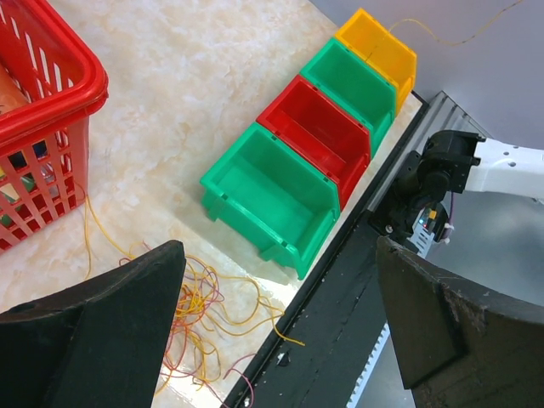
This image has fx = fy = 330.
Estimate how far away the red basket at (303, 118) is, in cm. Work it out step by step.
Physical size ≈ 17.9 cm
Edges: (281, 93), (361, 175)
Size in pixels = √((361 - 281)² + (175 - 93)²) = 115 px
Depth = focal length · physical size / size in pixels = 330 · 17.9 / 115 = 51.4 cm
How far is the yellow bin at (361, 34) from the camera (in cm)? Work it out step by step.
Physical size ≈ 17.8 cm
Edges: (352, 16), (411, 89)
Size in pixels = √((411 - 352)² + (89 - 16)²) = 94 px
Depth = focal length · physical size / size in pixels = 330 · 17.8 / 94 = 62.5 cm
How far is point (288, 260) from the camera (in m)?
0.42
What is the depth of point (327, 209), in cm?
48.1
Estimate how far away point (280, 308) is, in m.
0.45
